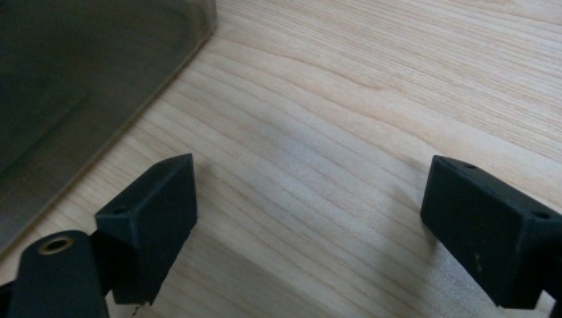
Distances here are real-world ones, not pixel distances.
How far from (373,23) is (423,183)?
8.9cm

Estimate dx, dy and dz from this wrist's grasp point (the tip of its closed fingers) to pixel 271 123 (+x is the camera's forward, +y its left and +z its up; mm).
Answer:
(6, 13, 21)

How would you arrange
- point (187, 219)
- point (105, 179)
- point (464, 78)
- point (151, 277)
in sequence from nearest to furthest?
point (151, 277), point (187, 219), point (105, 179), point (464, 78)

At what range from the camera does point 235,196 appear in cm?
10.4

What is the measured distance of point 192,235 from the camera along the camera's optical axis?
98mm

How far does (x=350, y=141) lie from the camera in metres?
0.115

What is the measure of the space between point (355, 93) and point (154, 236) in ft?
0.321

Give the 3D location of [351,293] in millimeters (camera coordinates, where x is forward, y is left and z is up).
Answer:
(89, -22, -42)

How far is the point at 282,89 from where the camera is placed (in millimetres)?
127

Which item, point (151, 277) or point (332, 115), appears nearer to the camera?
point (151, 277)

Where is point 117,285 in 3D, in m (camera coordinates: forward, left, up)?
(0.063, 0.036, -0.028)

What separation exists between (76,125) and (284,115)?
0.086 metres

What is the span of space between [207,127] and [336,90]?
58 mm

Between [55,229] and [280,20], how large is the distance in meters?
0.133

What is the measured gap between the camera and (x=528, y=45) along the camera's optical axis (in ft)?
0.457

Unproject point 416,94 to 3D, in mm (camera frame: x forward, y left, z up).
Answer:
(125, -60, 28)

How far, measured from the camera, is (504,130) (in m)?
0.117

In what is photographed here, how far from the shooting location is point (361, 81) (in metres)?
0.129

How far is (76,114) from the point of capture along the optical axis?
11.9 cm

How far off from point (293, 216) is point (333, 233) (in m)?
0.015

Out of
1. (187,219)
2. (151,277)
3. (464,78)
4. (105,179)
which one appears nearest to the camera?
(151,277)

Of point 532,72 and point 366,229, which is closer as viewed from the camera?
point 366,229

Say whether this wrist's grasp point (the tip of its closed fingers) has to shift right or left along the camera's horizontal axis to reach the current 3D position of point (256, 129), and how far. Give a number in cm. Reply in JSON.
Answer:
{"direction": "left", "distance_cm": 1.9}

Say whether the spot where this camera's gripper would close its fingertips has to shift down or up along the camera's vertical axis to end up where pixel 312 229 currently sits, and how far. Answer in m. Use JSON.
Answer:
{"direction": "down", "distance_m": 0.018}

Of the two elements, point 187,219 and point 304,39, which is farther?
point 304,39

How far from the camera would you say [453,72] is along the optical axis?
13.2 cm

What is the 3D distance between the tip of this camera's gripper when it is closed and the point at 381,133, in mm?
36
